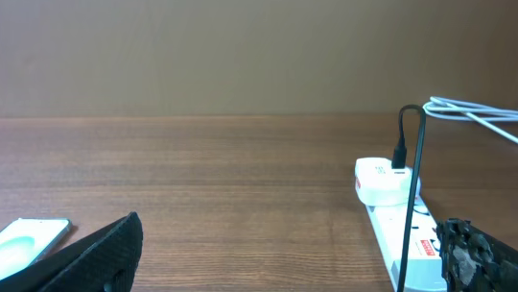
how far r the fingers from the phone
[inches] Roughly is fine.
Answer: 15in
